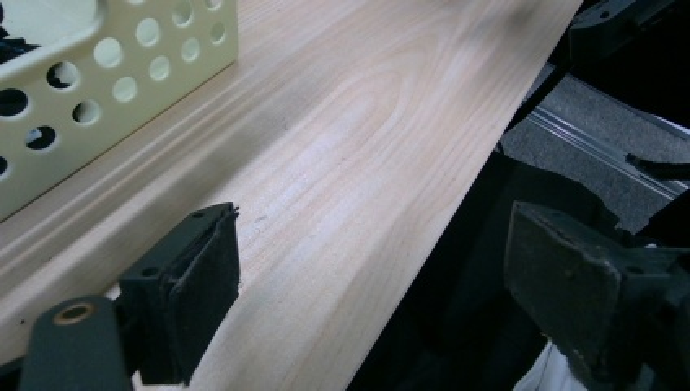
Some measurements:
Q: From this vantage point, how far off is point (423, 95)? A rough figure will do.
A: About 7 inches.
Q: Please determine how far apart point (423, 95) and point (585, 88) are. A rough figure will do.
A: Somewhere around 60 inches.
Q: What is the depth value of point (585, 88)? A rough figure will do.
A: About 54 inches.
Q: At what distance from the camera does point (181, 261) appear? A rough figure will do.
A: It's about 3 inches away.
